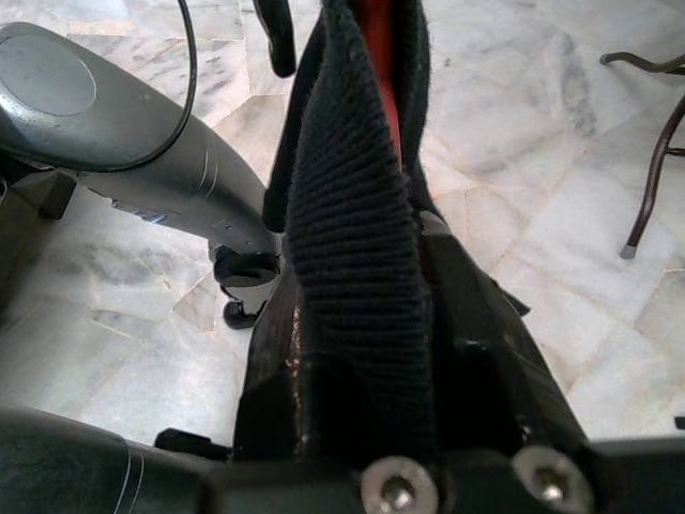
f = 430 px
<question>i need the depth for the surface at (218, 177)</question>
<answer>approximately 355 mm</answer>
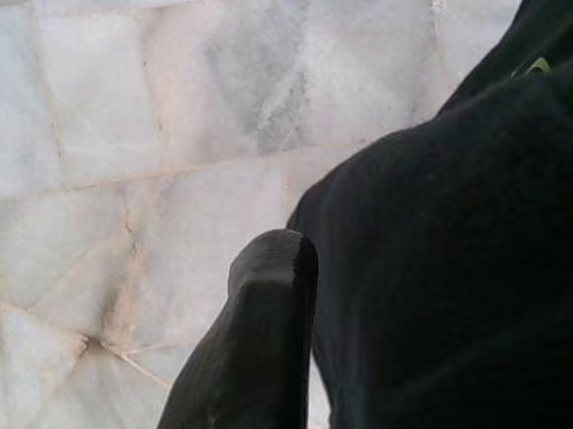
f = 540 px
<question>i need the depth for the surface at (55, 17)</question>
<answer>approximately 812 mm</answer>
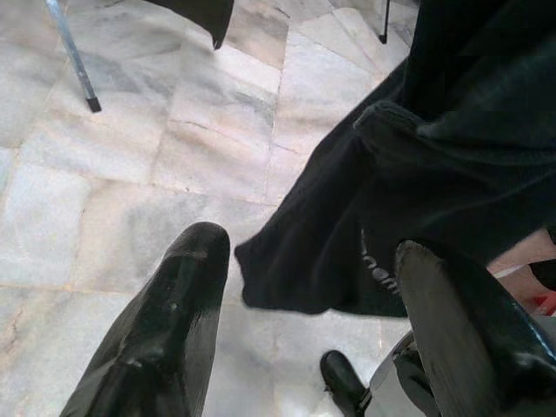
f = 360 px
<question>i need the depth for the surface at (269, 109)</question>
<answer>approximately 1019 mm</answer>
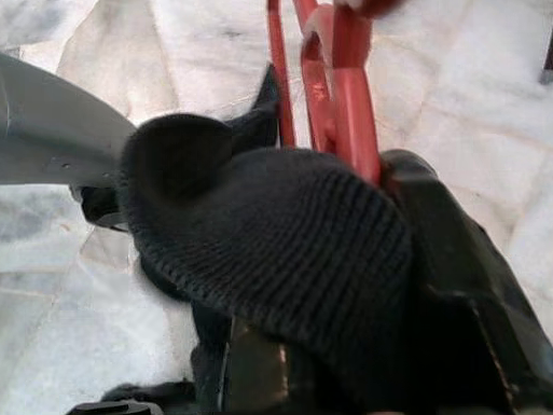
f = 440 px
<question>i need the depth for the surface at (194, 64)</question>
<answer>approximately 892 mm</answer>
